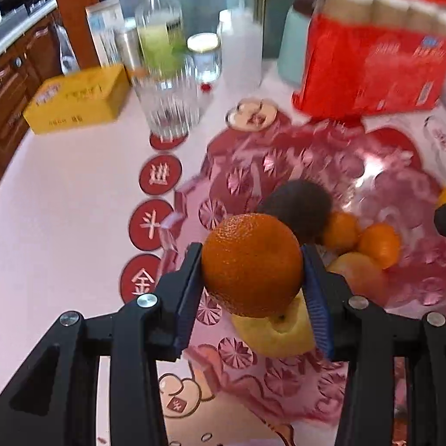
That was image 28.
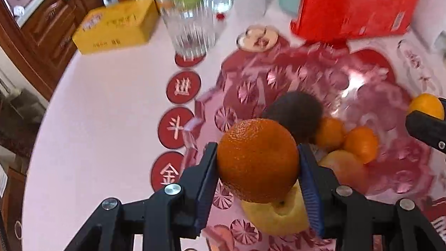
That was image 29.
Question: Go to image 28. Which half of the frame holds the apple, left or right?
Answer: right

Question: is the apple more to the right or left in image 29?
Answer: right

